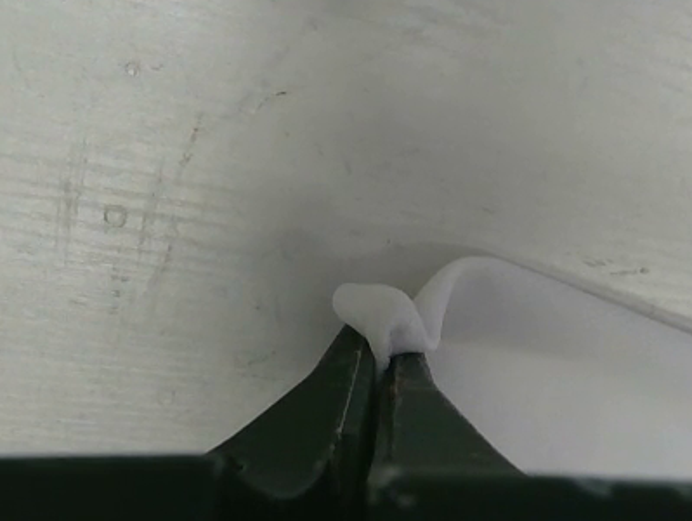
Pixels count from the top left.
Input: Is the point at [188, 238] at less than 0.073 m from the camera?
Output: no
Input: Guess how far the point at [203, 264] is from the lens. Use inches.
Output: about 5.6 in
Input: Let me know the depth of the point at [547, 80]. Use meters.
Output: about 0.128 m
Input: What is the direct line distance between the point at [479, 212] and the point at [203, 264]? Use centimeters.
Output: about 5.7 cm
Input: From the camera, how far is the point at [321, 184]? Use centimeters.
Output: about 13.6 cm
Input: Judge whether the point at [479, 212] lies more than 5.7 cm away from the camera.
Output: yes
